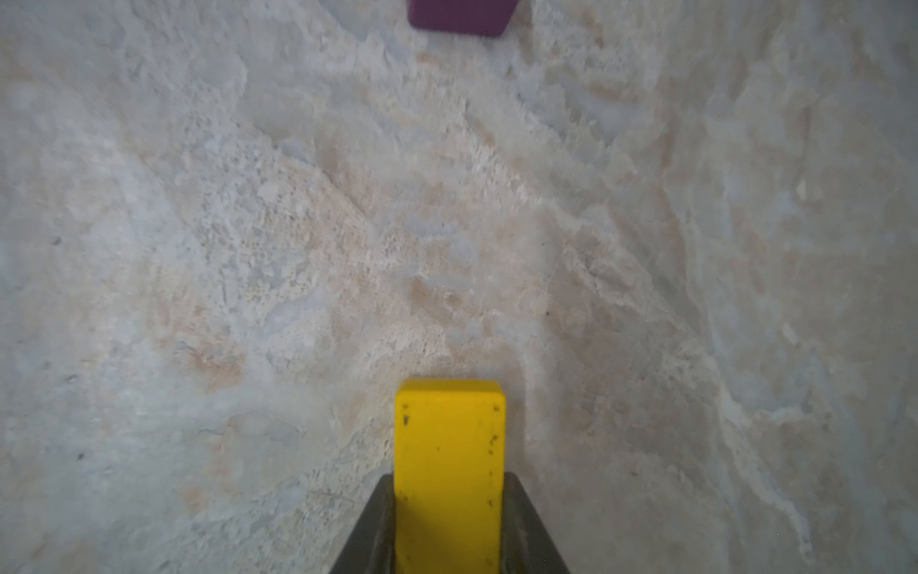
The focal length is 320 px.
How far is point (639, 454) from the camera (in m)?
0.122
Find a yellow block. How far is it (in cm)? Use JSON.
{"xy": [451, 415], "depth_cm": 8.1}
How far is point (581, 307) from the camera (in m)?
0.115
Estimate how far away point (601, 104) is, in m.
0.115
